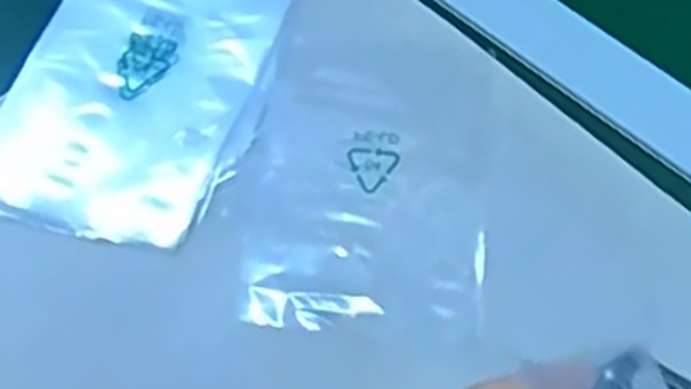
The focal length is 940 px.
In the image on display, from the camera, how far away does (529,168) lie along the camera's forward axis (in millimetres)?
536

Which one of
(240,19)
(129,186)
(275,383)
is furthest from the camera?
(240,19)

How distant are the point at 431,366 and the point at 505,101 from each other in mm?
169

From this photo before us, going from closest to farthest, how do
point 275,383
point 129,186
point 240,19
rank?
point 275,383 < point 129,186 < point 240,19

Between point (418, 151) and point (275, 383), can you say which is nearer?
point (275, 383)

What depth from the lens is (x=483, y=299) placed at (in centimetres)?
50.3

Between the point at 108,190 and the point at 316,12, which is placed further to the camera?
the point at 316,12

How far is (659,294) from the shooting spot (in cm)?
50.3

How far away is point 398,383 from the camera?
1.582 ft

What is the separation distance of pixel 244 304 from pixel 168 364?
4.9 centimetres

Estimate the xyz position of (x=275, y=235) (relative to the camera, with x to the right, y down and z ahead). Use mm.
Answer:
(-38, 22, 518)

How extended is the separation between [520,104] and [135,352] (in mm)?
261

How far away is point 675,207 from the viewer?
529 millimetres

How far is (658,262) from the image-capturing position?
51.2cm

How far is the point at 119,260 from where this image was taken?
1.672 ft

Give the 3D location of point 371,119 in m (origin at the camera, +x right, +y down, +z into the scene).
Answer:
(0.016, -0.044, 0.549)

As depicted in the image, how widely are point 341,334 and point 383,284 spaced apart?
3.5cm

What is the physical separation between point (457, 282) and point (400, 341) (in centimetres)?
4.6

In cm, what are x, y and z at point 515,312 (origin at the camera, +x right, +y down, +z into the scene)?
(9.1, 6.3, 50.0)

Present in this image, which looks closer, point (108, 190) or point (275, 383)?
point (275, 383)

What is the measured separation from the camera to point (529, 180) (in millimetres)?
533

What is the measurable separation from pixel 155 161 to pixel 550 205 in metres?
0.225

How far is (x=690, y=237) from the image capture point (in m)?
0.518
